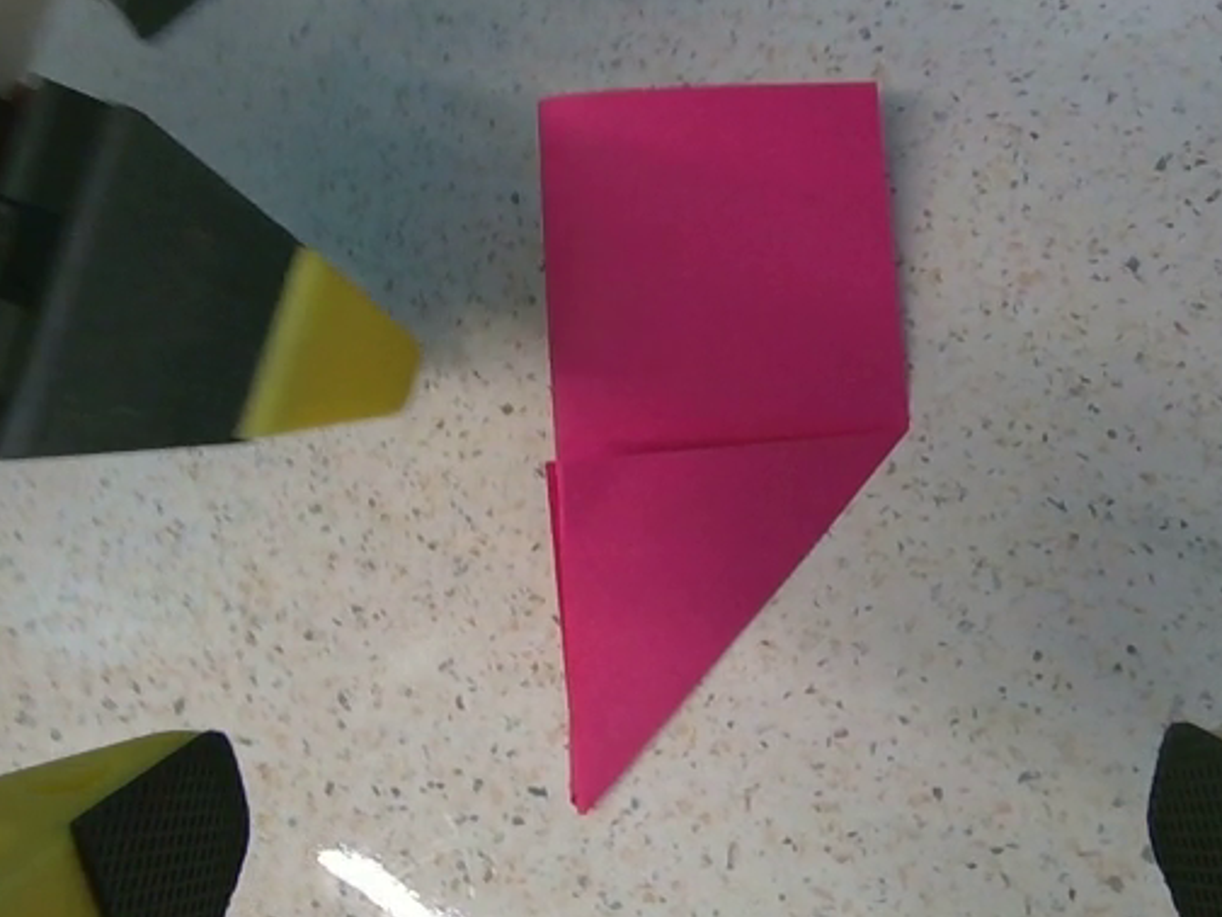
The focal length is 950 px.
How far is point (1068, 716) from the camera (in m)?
0.222
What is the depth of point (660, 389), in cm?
25.6
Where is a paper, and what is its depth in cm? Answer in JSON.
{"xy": [721, 260], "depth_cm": 26.3}
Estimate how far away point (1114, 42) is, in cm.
27.2
